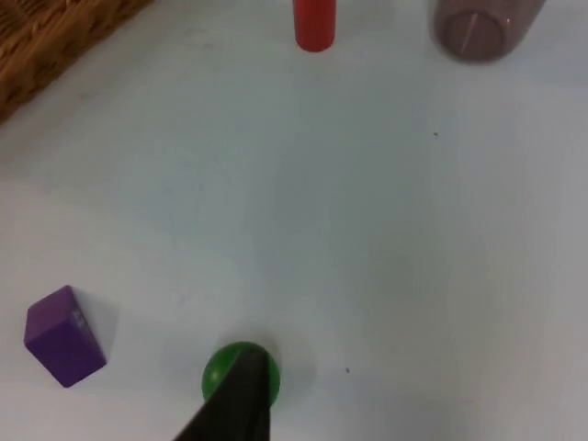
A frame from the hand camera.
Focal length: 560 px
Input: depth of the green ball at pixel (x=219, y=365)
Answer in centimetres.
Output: 31.2 centimetres.
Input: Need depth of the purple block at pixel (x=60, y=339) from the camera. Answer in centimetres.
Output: 32.9 centimetres.
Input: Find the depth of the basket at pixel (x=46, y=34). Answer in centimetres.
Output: 35.6 centimetres.
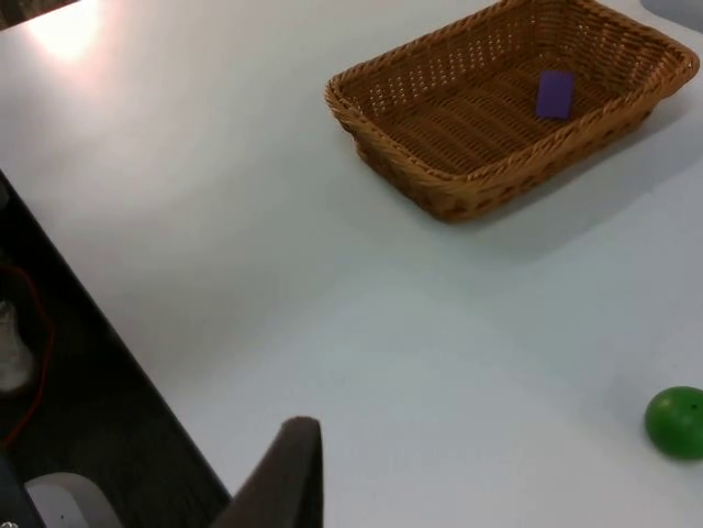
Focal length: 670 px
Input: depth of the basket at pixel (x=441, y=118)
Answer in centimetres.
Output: 63.8 centimetres.
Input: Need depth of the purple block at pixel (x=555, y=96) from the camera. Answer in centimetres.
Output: 61.9 centimetres.
